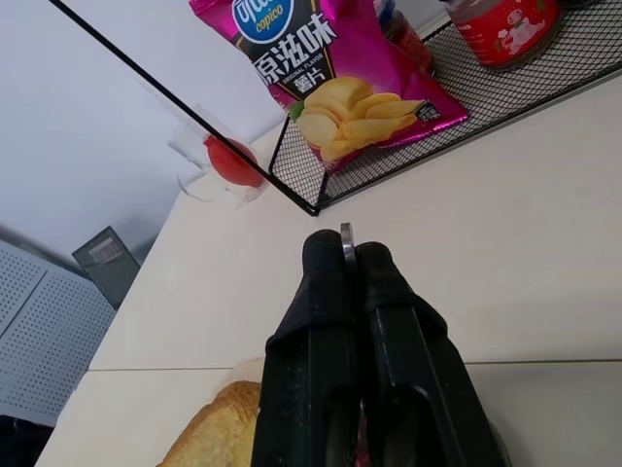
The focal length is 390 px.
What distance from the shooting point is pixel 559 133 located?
22.9cm

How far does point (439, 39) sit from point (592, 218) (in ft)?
0.883

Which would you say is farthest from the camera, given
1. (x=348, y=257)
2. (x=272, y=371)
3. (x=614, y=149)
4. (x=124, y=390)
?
(x=124, y=390)

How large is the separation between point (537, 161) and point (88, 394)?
63.6cm

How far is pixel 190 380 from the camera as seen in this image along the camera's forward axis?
372 millimetres

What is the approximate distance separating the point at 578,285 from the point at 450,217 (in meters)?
0.091

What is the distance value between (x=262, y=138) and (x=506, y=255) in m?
0.485

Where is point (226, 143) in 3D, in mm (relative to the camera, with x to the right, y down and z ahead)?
(-66, -75, 319)

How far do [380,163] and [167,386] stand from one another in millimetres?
311

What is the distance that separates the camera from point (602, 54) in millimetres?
234

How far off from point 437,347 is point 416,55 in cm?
33.3

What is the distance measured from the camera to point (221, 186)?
50.4 centimetres

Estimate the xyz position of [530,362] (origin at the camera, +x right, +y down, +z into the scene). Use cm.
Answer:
(10.2, 5.9, 17.2)

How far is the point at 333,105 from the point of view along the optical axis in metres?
0.291

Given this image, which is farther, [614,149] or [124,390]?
[124,390]

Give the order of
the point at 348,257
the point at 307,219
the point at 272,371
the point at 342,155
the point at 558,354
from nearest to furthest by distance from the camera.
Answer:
1. the point at 272,371
2. the point at 348,257
3. the point at 558,354
4. the point at 342,155
5. the point at 307,219

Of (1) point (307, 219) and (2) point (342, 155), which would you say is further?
(1) point (307, 219)

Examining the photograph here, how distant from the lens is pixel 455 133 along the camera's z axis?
0.944 ft

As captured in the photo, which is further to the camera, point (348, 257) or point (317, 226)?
point (317, 226)

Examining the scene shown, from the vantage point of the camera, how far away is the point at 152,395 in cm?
41.1

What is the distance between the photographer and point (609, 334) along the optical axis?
15.6 cm

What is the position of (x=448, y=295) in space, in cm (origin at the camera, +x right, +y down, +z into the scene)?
(8.3, 3.6, 22.1)

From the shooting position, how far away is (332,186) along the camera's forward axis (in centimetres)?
37.9
